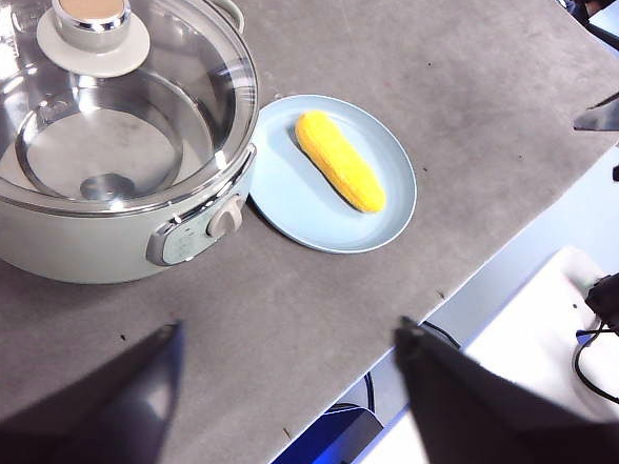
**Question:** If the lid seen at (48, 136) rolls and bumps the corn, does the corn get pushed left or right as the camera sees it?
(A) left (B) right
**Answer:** B

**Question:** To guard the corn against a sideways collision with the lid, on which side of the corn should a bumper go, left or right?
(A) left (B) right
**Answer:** A

